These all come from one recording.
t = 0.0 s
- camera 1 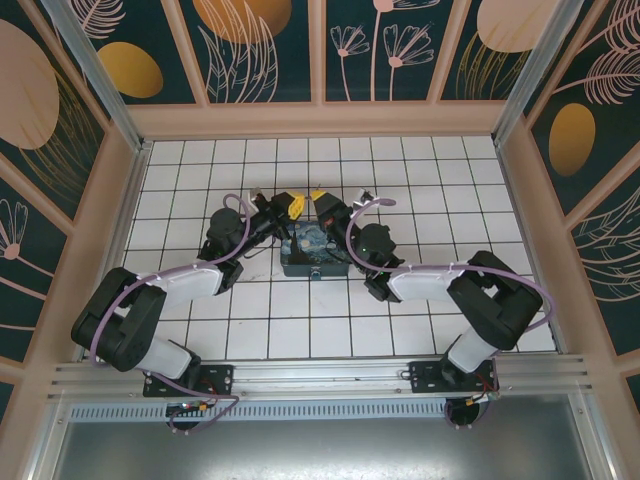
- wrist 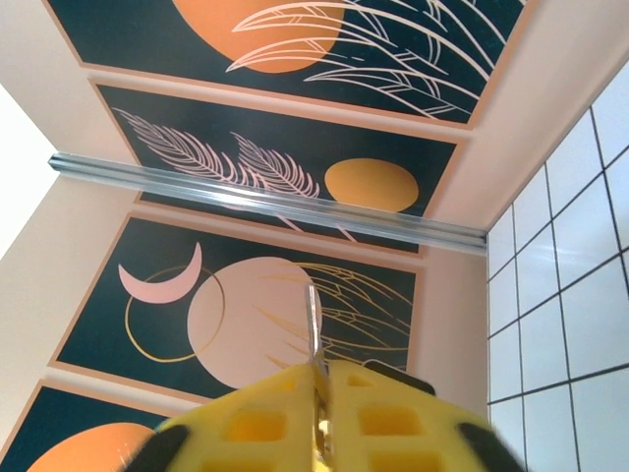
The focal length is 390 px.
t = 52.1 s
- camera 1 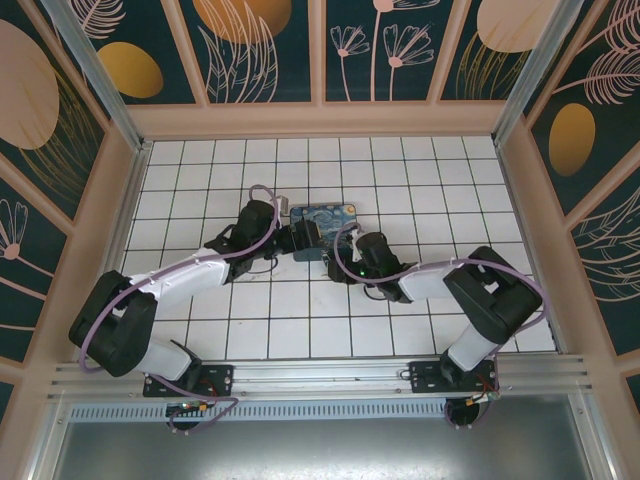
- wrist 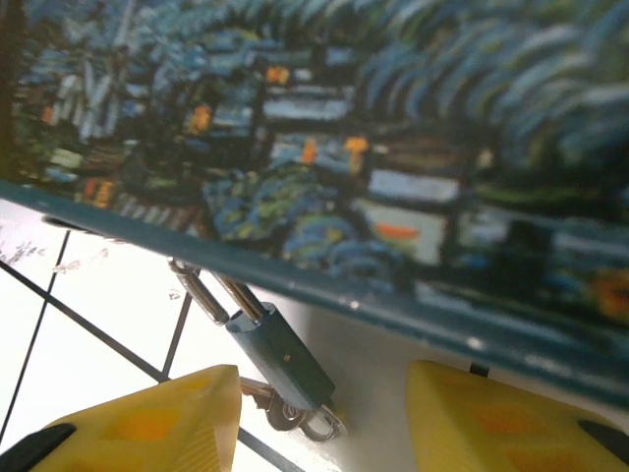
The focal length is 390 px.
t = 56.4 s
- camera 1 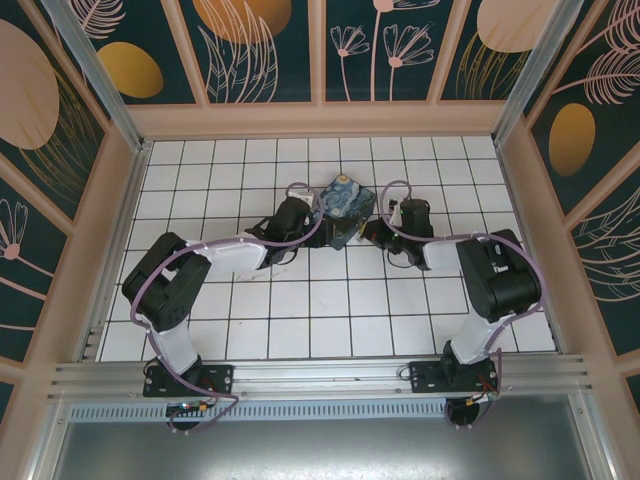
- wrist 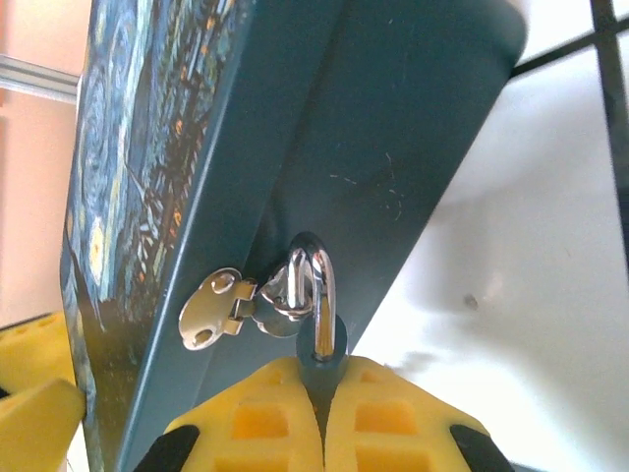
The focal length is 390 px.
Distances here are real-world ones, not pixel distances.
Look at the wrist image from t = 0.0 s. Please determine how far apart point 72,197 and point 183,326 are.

Point 72,197 and point 183,326 sit about 40.7 centimeters from each other.

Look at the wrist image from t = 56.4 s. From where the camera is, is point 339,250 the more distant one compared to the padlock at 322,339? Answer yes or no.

Yes

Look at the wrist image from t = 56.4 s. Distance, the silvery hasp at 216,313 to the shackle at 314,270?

Straight-line distance, the silvery hasp at 216,313 to the shackle at 314,270: 2.4 centimeters.

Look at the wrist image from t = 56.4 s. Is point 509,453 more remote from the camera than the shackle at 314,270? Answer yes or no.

Yes

